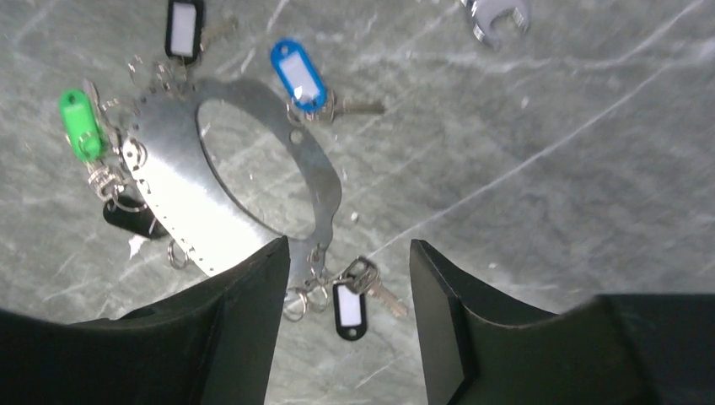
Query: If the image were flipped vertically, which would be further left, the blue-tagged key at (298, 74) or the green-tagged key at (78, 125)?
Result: the green-tagged key
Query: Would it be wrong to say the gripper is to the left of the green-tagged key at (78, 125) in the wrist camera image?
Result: yes
